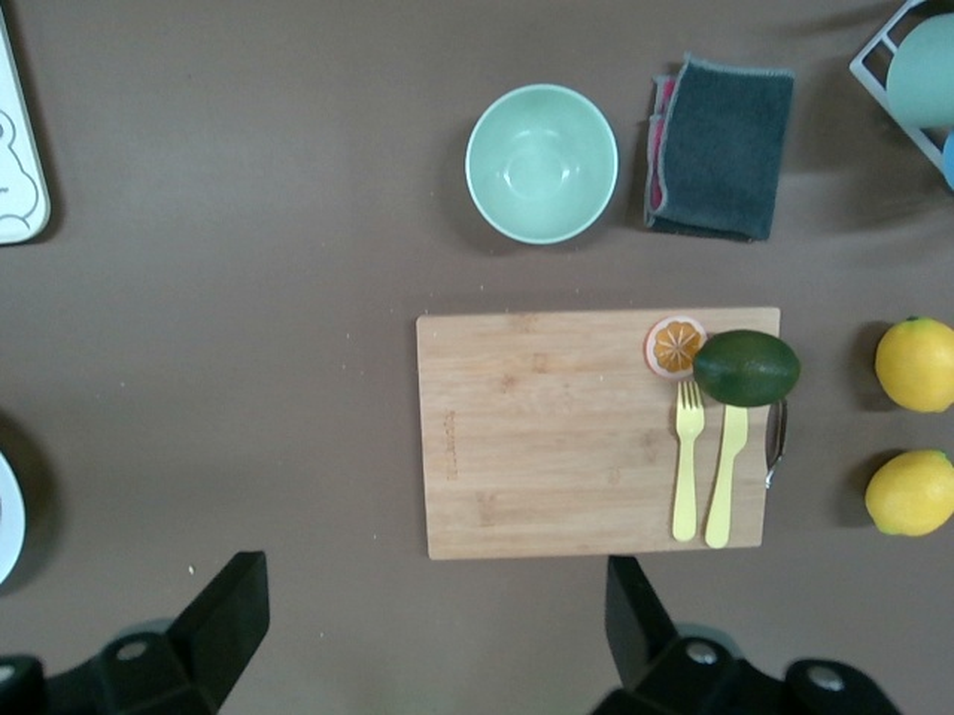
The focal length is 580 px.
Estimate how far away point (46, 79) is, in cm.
48.3
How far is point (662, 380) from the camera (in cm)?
53.2
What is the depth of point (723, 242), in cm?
52.0
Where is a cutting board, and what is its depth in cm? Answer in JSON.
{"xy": [547, 417], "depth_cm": 53.8}
